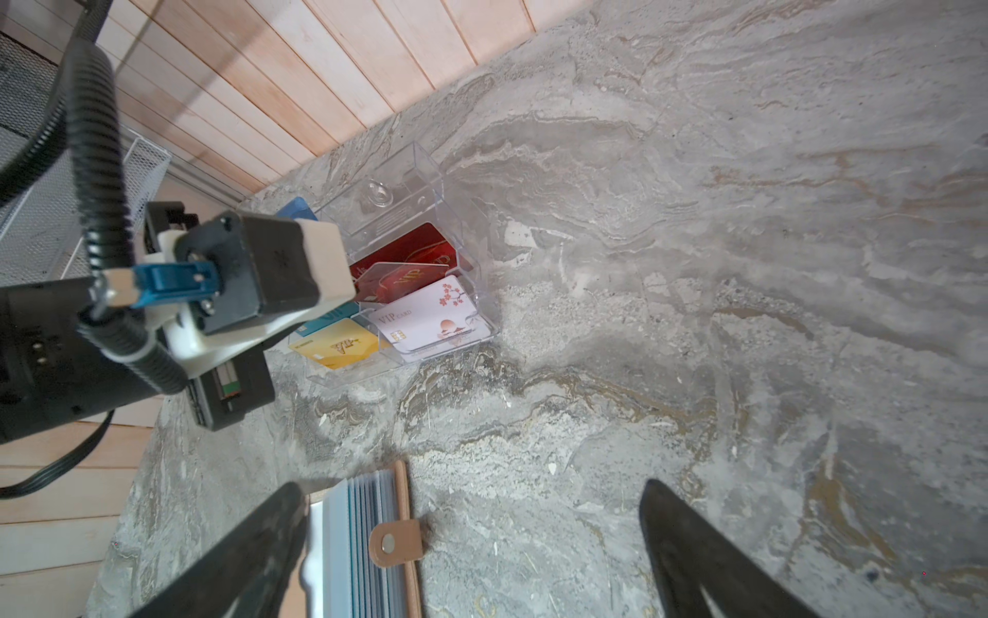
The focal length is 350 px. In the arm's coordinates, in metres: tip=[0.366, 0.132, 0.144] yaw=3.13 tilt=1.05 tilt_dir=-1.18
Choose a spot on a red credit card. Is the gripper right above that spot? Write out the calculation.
Red credit card: pixel (423, 247)
Where the gripper would land: (599, 490)
Offset right in the image ≈ -0.078 m
Offset up in the image ≈ 0.142 m
Image right, in the arm's axes = (cos(yaw), sin(yaw)) = (cos(3.13), sin(3.13)) = (-1.000, 0.012)
Image up, in the arm's axes = (-sin(yaw), cos(yaw)) = (-0.012, -1.000)
Move = offset right × image right + offset up × image up = -0.078 × (-1.000, 0.012) + 0.142 × (-0.012, -1.000) = (0.076, -0.143) m
Goal = tip + move = (0.366, 0.132) + (0.076, -0.143) = (0.442, -0.011) m
Length of the move = √(0.076² + (-0.143)²) = 0.162 m
Lined up (within 0.02 m)? 0.162 ≥ 0.02, so no
